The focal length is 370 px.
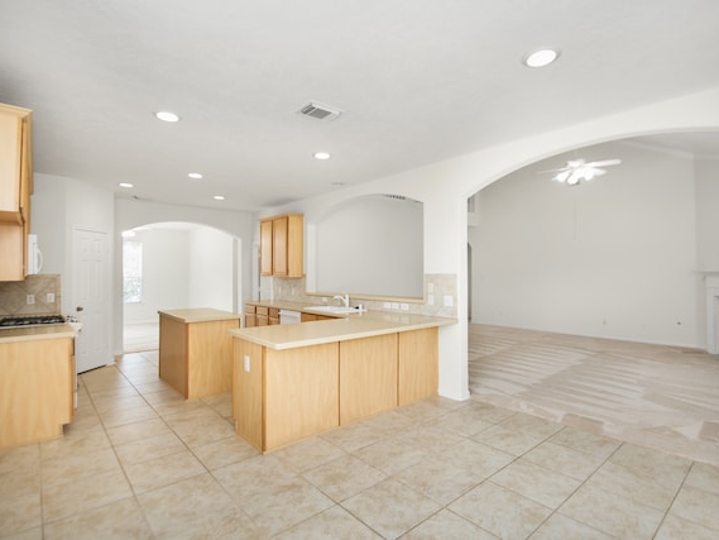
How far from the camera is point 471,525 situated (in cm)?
193

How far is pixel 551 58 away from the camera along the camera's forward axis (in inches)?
79.9

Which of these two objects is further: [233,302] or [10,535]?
[233,302]

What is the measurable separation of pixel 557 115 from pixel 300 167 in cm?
263

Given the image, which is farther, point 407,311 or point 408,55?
point 407,311

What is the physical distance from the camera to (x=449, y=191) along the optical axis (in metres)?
3.94

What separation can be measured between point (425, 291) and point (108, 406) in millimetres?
3422

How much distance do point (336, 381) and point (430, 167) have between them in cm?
249

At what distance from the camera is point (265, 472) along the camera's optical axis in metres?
2.49

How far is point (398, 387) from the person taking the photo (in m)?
3.66

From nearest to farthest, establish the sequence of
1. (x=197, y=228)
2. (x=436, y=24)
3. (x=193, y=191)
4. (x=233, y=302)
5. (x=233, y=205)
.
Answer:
(x=436, y=24)
(x=193, y=191)
(x=233, y=205)
(x=233, y=302)
(x=197, y=228)

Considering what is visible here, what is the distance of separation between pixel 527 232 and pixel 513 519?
7532 millimetres

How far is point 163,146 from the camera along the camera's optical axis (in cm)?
357

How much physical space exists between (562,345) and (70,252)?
7.71 m

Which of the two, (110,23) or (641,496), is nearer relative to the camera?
(110,23)

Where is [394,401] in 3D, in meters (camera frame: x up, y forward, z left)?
(-1.27, 3.62, -0.35)

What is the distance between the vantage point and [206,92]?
97.8 inches

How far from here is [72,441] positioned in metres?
2.99

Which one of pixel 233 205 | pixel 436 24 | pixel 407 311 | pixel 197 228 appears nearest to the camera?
pixel 436 24

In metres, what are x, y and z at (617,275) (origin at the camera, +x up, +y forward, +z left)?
(-0.10, 7.07, -4.98)

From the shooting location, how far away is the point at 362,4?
5.36 feet

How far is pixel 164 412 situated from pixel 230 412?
0.62m

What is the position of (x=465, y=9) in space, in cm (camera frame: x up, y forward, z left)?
(117, 166, -48)
